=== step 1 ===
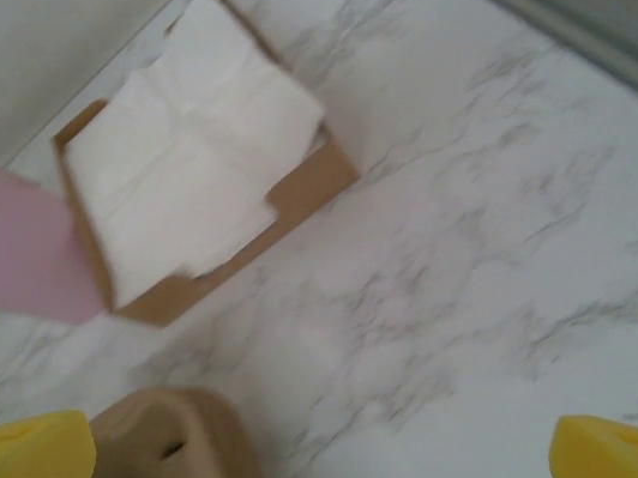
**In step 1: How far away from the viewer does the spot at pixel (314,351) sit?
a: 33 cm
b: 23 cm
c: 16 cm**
a: 33 cm

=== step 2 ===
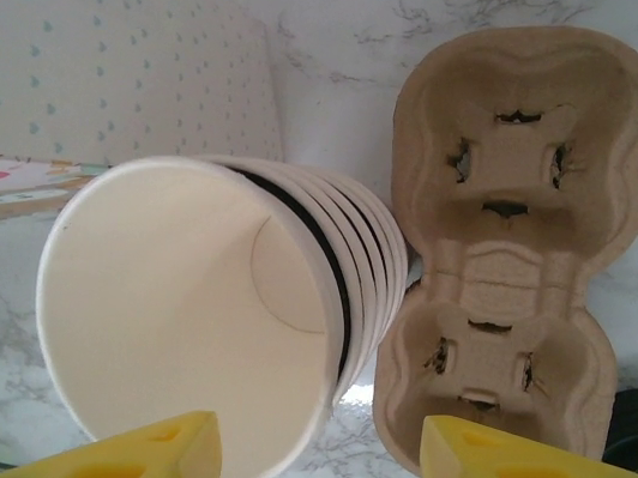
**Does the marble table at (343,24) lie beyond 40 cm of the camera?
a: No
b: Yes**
a: No

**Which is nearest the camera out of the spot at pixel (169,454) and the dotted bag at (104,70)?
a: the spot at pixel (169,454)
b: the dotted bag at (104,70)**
a: the spot at pixel (169,454)

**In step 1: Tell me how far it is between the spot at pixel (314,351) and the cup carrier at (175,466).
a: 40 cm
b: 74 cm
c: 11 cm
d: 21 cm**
c: 11 cm

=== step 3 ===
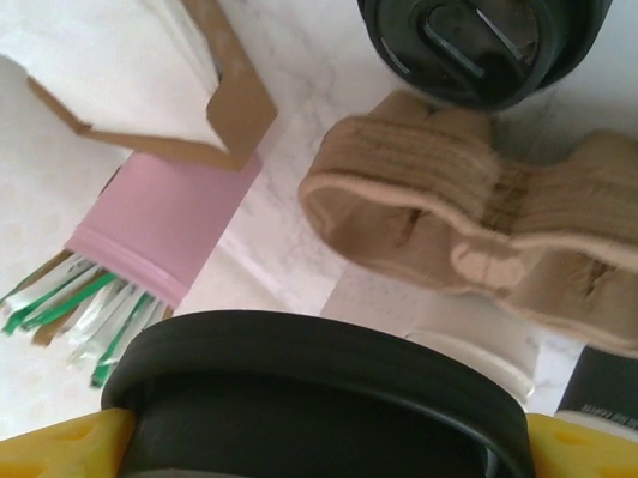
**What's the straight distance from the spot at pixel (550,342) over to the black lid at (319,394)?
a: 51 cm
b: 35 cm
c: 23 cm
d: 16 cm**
a: 51 cm

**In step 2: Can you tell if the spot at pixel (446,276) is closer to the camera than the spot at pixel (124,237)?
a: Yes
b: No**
b: No

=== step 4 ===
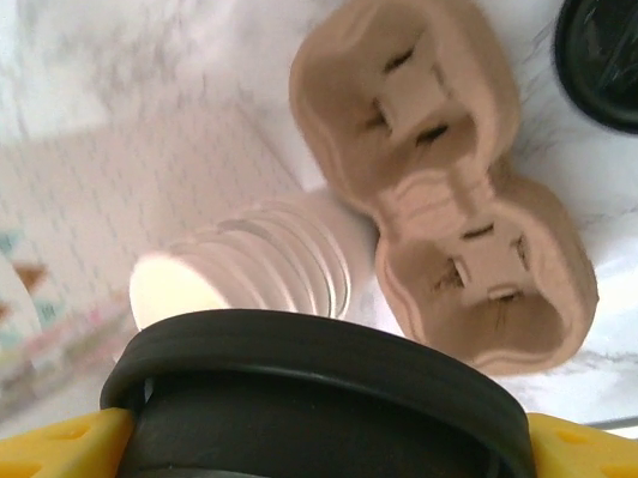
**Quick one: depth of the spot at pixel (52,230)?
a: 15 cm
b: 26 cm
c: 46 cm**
b: 26 cm

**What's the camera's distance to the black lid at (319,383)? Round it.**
7 cm

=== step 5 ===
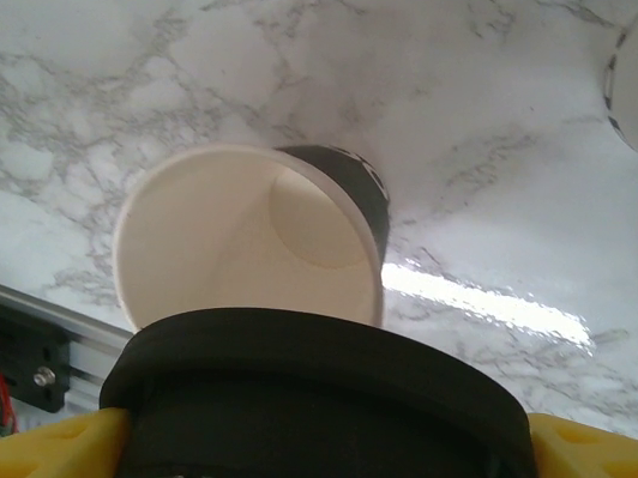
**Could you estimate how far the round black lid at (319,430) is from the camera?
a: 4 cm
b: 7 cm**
b: 7 cm

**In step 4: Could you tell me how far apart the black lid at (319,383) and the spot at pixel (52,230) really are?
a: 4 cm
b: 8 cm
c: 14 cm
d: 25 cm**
d: 25 cm

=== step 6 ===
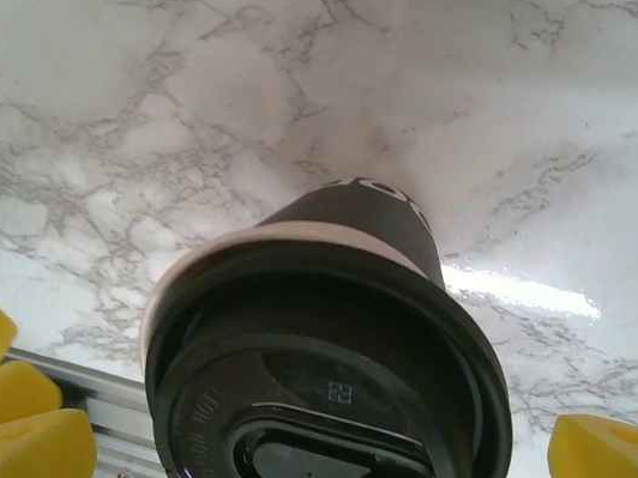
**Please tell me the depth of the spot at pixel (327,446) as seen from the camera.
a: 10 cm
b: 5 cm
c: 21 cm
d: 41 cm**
a: 10 cm

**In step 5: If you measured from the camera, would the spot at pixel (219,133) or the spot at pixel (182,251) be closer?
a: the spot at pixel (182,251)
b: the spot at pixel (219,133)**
a: the spot at pixel (182,251)

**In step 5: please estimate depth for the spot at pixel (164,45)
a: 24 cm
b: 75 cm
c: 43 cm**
a: 24 cm

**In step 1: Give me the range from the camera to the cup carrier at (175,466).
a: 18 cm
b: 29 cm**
b: 29 cm

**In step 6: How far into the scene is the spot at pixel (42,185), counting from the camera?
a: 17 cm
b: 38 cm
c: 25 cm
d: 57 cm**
c: 25 cm

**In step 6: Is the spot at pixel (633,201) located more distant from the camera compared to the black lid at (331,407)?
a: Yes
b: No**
a: Yes

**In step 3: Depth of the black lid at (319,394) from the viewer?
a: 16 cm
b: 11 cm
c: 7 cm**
c: 7 cm

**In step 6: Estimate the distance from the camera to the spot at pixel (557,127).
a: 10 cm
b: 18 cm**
b: 18 cm

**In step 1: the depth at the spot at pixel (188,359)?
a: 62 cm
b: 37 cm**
b: 37 cm

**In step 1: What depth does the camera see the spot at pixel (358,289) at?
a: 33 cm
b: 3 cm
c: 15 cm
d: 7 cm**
a: 33 cm

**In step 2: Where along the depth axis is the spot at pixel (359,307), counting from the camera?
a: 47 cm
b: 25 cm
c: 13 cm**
c: 13 cm

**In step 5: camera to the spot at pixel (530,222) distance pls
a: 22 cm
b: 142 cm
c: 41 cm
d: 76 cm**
a: 22 cm

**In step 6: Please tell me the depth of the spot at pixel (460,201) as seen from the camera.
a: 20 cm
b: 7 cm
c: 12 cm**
a: 20 cm

